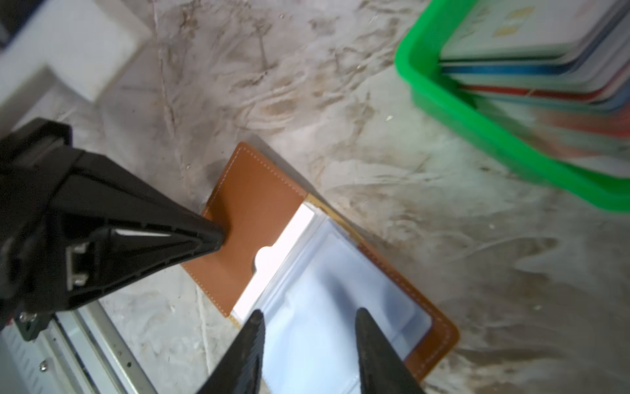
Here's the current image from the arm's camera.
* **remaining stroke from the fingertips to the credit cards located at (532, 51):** 1.3 in
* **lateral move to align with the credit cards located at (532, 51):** 3.3 in to the right
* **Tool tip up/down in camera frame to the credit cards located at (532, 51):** Up
